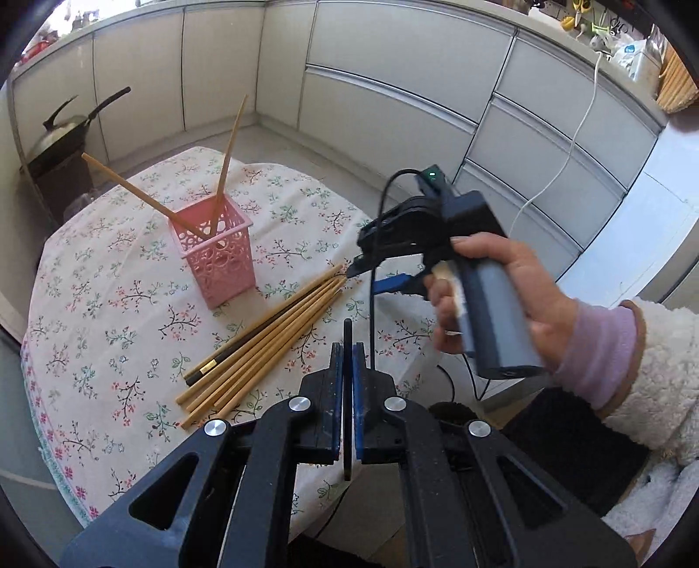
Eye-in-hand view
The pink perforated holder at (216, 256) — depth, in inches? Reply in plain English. Along the camera's viewing axis, the pink perforated holder at (216, 256) is 9.4 in out.
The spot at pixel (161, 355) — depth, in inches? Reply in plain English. Along the camera's viewing axis, the spot at pixel (161, 355) is 9.4 in out.
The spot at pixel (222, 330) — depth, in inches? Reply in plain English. Along the camera's viewing axis, the spot at pixel (222, 330) is 10.9 in out.
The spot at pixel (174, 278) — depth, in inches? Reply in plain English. Along the camera's viewing axis, the spot at pixel (174, 278) is 11.9 in out.
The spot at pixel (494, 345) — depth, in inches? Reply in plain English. Along the camera's viewing axis, the spot at pixel (494, 345) is 5.6 in out.
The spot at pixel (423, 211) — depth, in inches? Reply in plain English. Along the camera's viewing axis, the spot at pixel (423, 211) is 7.5 in out.
